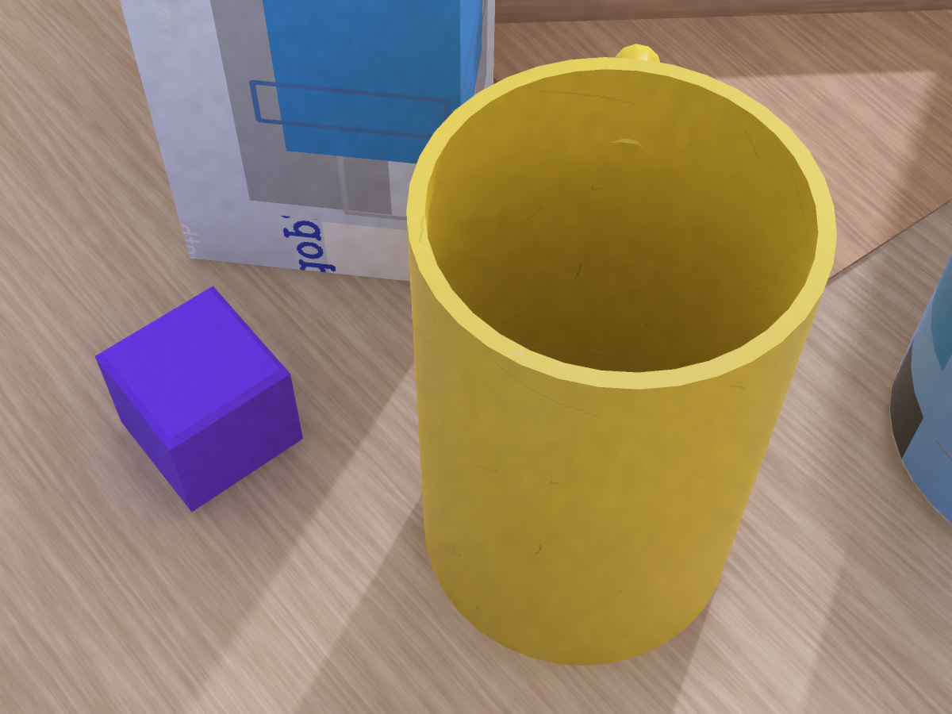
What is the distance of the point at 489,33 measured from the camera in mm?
353

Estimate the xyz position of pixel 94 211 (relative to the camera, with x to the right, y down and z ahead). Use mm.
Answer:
(-102, -39, 367)

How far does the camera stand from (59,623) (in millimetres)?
302

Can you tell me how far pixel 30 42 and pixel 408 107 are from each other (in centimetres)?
15.9

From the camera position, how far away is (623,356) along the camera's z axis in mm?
315

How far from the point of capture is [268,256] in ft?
1.157

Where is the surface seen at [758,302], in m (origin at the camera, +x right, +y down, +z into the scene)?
(0.054, -0.010, 0.262)

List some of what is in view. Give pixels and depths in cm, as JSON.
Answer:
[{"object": "cube", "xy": [202, 397], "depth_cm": 29.8}]

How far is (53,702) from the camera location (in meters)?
0.292

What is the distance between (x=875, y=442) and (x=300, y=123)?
0.155 m

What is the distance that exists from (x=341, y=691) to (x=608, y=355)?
0.096 metres

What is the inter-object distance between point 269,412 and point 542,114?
0.330ft

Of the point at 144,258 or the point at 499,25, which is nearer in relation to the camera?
the point at 144,258

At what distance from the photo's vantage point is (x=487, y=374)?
8.49 inches

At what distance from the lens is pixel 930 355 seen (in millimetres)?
298

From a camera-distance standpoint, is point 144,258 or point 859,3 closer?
point 144,258

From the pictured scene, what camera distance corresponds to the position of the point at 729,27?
0.407m

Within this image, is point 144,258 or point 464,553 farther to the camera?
point 144,258
